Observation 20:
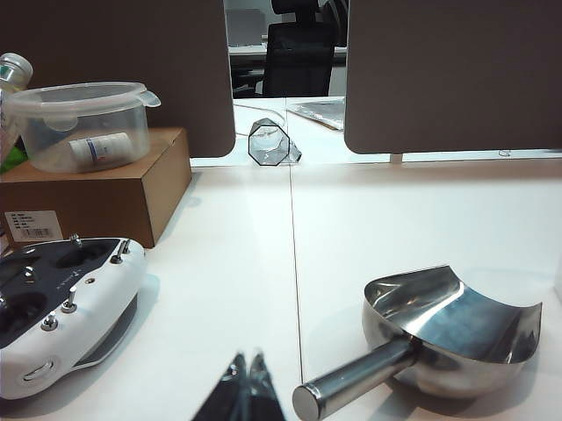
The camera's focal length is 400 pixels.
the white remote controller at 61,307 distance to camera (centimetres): 28.8
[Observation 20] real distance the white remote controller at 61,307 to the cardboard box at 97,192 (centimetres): 18.5
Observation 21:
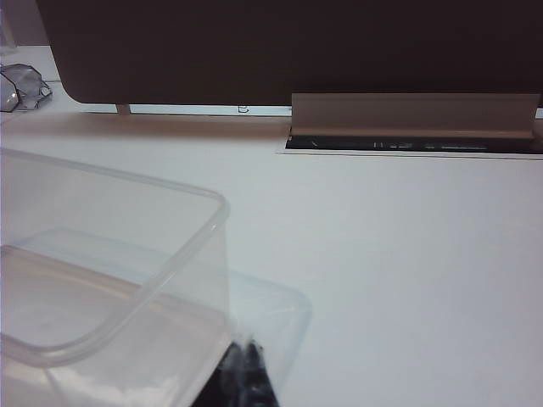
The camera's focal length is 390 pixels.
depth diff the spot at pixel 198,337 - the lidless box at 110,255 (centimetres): -8.2
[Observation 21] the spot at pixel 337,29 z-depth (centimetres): 54.8
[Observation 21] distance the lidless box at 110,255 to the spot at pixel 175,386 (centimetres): 16.0
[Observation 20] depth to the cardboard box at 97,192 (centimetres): 44.2
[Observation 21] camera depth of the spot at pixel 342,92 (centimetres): 58.7
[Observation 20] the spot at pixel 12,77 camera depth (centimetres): 49.0
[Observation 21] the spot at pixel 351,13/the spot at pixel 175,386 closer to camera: spot at pixel 175,386
